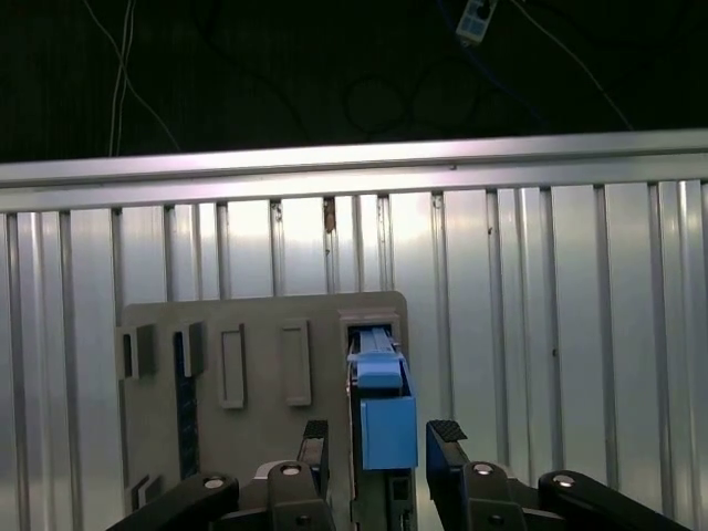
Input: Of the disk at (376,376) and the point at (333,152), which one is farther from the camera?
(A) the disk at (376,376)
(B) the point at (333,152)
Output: (B)
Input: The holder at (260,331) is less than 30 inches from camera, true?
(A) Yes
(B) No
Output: (A)
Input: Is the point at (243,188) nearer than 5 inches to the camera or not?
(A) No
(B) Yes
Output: (A)
